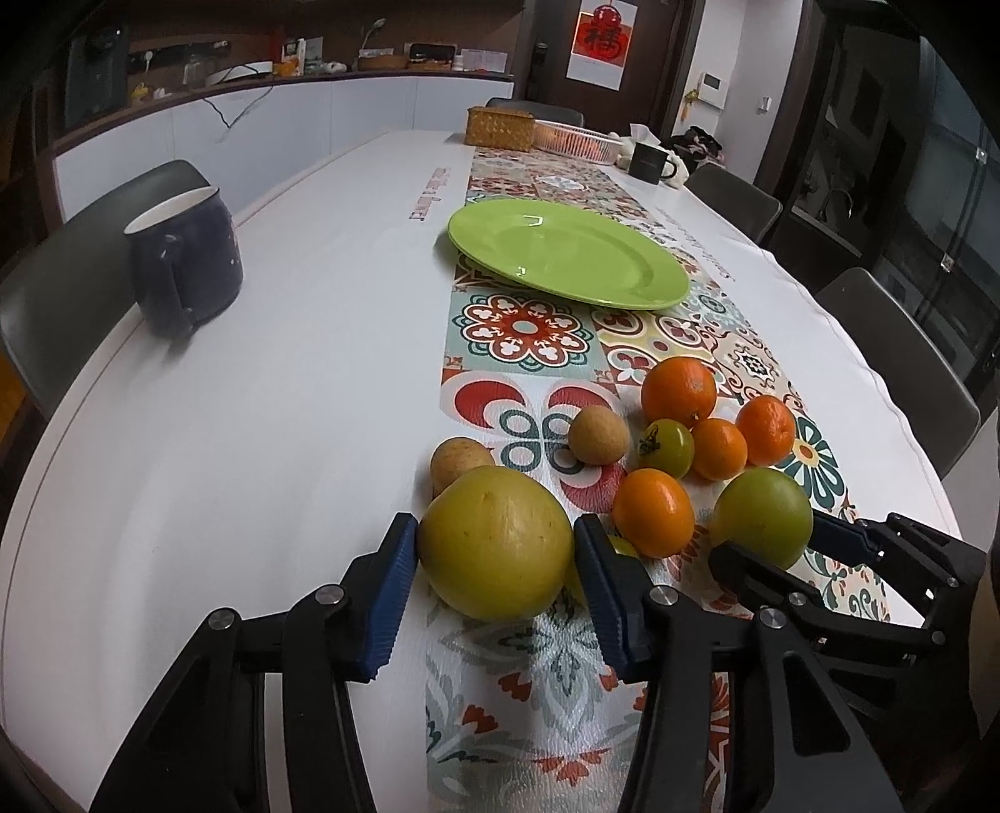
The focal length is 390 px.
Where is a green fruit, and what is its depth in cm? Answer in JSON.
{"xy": [494, 543], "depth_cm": 10.0}
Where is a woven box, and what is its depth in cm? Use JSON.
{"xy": [498, 128], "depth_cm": 69.1}
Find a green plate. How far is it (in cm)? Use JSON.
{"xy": [570, 252], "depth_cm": 32.5}
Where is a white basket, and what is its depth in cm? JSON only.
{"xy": [564, 139], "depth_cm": 73.3}
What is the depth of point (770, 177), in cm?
123.0
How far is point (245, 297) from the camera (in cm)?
23.2
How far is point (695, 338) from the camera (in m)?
0.27
